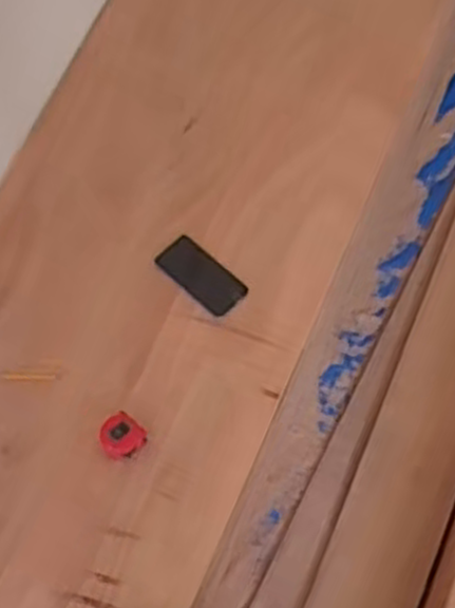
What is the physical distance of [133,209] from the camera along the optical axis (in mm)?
1376

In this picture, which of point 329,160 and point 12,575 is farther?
point 329,160

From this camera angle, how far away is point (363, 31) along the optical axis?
151.9 centimetres

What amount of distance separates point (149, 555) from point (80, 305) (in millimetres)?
412

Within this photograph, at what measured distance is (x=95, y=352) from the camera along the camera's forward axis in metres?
1.266

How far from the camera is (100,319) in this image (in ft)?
4.209

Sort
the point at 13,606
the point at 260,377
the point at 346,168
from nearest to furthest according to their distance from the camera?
the point at 13,606, the point at 260,377, the point at 346,168

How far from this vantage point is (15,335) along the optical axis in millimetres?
1274

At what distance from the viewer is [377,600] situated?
53.13 inches

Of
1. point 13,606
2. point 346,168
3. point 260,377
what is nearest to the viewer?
point 13,606

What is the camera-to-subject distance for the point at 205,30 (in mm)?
1525

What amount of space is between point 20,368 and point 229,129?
21.44 inches

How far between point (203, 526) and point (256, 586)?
0.289 m

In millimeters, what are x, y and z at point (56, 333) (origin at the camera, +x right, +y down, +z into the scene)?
(-271, 46, 1278)

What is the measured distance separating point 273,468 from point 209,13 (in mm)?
812

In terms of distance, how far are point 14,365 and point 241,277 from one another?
0.387m

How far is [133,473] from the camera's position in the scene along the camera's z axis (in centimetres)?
117.9

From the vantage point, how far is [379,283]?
1.644 m

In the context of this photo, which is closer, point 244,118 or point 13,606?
point 13,606

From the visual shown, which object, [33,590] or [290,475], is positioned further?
[290,475]

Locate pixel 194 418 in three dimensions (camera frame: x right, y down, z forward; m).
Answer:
(-0.050, 0.175, 1.232)

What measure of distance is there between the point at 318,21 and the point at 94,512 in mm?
933

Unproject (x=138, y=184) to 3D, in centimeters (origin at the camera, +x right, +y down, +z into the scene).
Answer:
(-15.1, -19.6, 140.0)
